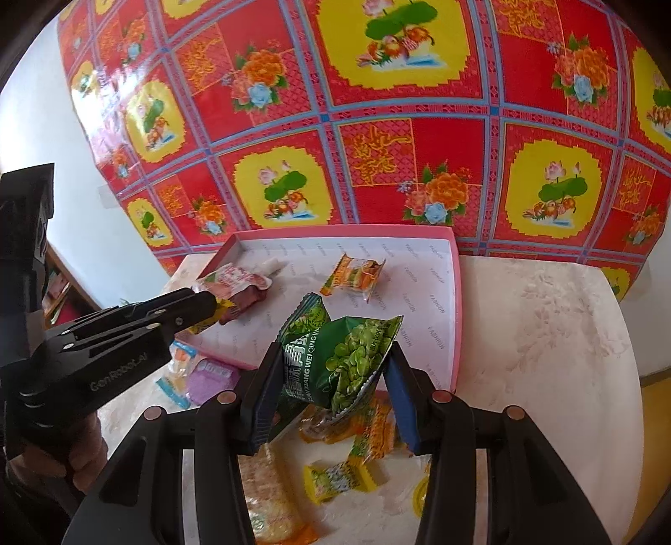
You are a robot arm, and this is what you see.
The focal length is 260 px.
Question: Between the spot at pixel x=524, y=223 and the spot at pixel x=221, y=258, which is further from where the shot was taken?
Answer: Probably the spot at pixel x=221, y=258.

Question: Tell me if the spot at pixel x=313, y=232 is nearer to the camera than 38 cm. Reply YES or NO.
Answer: YES.

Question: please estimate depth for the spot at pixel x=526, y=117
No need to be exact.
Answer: Its depth is about 14 cm.

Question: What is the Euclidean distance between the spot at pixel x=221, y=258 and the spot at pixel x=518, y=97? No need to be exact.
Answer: Looks like 37 cm.

